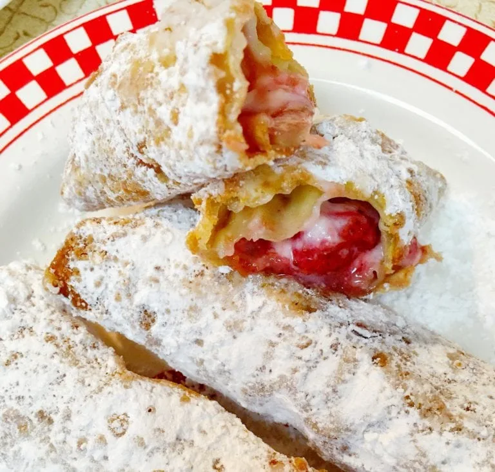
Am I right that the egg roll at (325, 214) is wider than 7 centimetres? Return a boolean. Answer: false
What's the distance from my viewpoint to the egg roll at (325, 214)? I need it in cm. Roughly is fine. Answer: about 23 centimetres
